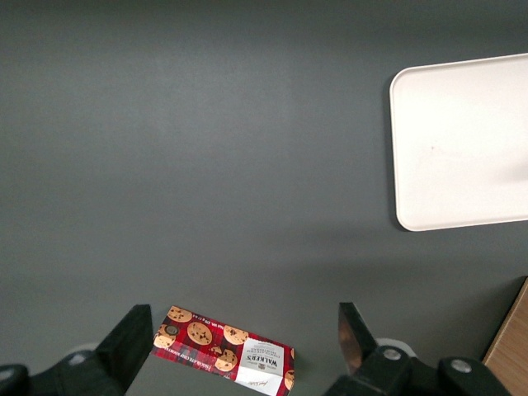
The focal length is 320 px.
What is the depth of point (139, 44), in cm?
52.4
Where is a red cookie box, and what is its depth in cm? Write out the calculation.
Position in the image: (223, 351)
Endpoints: (159, 328), (294, 376)
Span in pixels = √((294 − 159)² + (376 − 328)²) = 143 px
True span ≈ 23.6 cm
Depth = focal length × true span / span in pixels = 320 × 23.6 / 143 = 52.8 cm
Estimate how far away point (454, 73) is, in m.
0.511
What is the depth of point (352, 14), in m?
0.506
